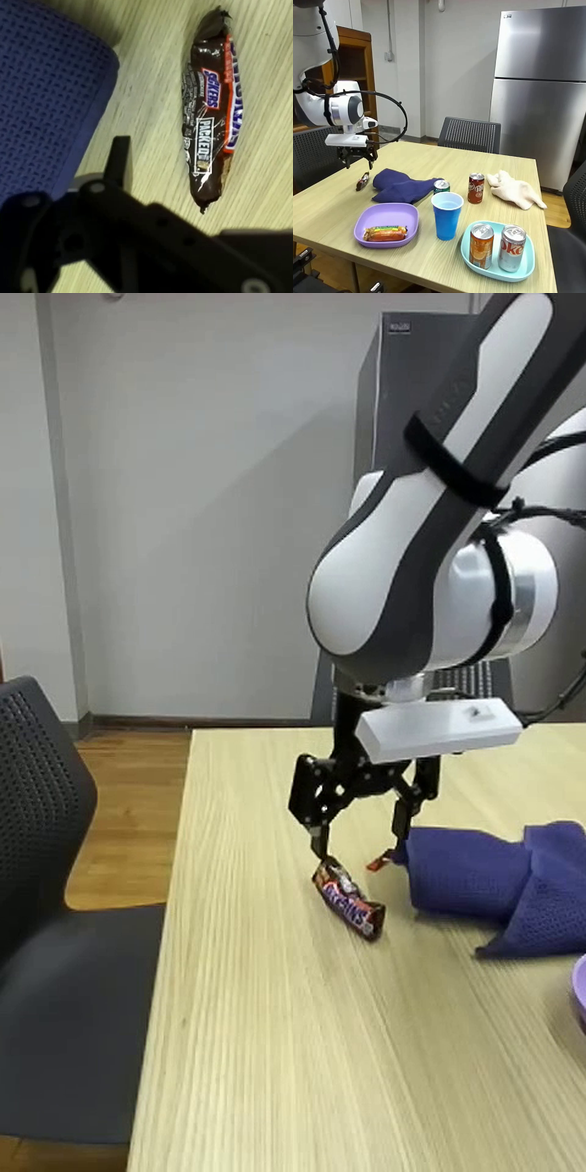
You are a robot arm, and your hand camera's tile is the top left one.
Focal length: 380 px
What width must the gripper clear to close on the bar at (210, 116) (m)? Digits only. 0.034
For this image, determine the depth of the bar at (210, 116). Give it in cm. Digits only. 21.5
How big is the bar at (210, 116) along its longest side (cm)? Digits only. 11.8
